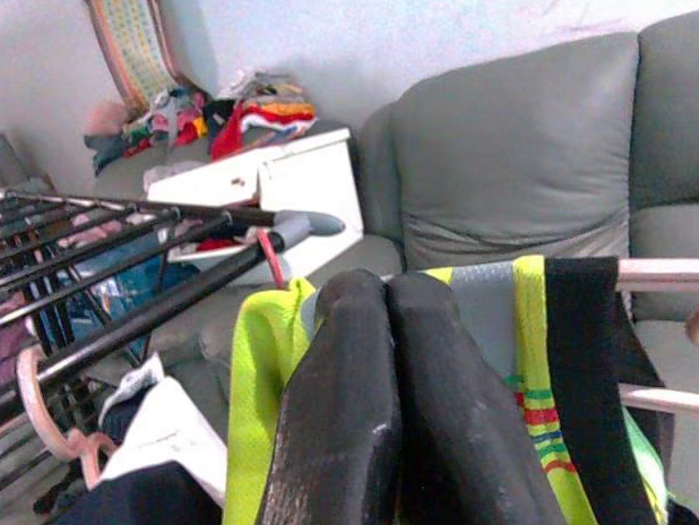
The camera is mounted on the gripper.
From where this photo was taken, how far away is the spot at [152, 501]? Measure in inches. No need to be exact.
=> Approx. 10 in.
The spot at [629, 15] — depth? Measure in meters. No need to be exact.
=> Approx. 0.94 m.
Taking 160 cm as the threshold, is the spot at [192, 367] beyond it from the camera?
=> No.
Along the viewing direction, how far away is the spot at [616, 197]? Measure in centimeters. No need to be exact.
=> Approx. 89 cm.
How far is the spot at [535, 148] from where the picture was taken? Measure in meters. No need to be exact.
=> Approx. 0.89 m.
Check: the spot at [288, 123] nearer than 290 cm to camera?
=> Yes.
